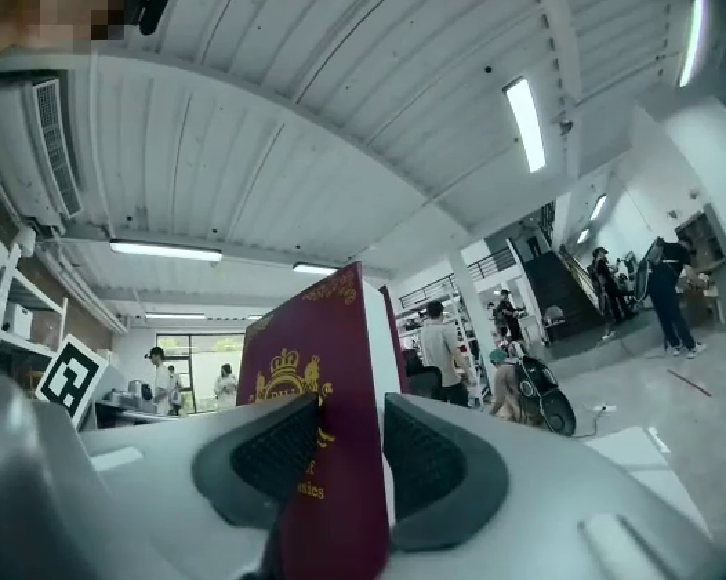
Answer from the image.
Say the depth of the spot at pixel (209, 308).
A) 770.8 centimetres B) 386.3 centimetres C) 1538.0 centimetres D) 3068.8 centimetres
B
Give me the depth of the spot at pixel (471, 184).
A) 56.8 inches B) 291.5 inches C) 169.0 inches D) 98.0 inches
D
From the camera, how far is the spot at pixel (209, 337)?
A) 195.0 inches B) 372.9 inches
A
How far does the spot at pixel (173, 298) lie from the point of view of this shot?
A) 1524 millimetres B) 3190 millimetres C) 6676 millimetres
B
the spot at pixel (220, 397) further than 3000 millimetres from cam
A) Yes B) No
A
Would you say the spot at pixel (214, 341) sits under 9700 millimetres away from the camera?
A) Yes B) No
A
